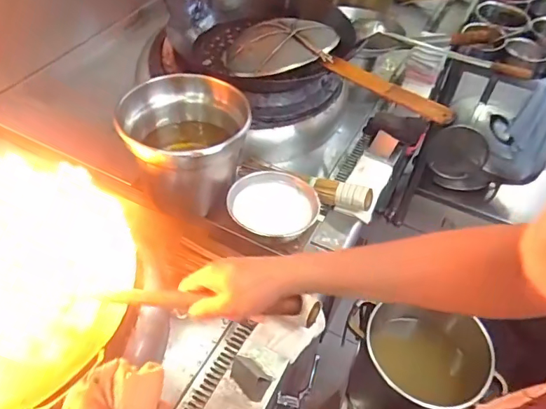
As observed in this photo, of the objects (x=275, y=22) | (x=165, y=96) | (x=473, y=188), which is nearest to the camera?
(x=165, y=96)

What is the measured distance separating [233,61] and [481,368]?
2.960 feet

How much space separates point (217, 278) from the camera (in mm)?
534

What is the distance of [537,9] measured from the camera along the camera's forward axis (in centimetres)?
148.9

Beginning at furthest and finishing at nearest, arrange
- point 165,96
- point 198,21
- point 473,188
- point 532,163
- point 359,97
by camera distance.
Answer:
point 473,188
point 532,163
point 359,97
point 198,21
point 165,96

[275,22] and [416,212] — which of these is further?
[416,212]

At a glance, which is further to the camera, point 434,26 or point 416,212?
point 416,212

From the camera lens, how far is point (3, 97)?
3.838ft

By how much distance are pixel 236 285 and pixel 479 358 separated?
0.789m

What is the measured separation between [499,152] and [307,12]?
0.949 metres

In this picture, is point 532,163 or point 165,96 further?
point 532,163

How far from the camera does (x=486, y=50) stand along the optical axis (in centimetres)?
136.8

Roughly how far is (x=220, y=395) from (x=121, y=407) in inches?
13.32

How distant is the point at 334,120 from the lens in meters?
1.216

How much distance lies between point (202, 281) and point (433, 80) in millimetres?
1042

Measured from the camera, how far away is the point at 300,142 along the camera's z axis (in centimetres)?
116.6

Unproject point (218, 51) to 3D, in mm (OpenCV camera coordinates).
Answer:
(-136, -382, 1183)

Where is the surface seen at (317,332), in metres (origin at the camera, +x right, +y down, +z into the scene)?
(0.077, 0.220, 0.817)

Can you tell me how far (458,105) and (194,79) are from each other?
3.923ft

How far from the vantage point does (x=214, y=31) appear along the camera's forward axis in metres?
1.249

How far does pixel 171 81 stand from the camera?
3.044 feet

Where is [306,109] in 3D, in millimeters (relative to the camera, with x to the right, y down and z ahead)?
(79, -223, 1112)

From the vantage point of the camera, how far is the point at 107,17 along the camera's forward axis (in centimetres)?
152.6
